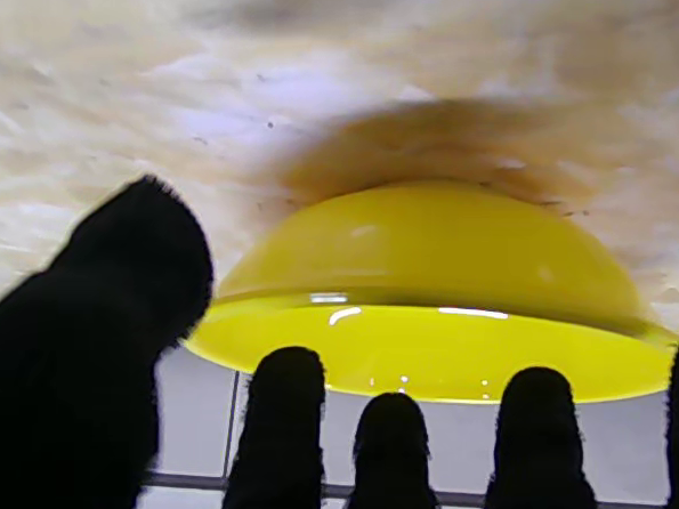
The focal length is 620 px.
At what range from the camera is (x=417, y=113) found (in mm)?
149

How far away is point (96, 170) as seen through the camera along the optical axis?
201mm

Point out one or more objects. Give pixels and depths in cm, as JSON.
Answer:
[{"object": "yellow bowl", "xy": [429, 292], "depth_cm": 12.9}]

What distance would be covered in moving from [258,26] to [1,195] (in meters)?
0.143

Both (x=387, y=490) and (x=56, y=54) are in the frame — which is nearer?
(x=387, y=490)

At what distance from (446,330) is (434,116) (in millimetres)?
120

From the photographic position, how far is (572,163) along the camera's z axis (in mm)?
160

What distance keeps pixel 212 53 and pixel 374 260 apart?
0.182 feet

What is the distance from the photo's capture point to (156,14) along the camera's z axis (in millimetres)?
131

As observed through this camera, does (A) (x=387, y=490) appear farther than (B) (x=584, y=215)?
No

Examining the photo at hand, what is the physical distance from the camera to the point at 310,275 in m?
0.143

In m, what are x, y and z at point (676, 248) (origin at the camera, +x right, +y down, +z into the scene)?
(0.115, -0.002, 0.201)

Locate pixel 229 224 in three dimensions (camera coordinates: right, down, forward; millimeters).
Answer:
(-37, -10, 230)

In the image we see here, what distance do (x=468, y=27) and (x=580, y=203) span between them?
0.081 m

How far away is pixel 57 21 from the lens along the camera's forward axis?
5.42 inches

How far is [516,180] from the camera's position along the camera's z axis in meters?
0.172

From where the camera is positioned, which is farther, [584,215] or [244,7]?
[584,215]

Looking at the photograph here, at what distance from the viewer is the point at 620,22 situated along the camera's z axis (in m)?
0.112
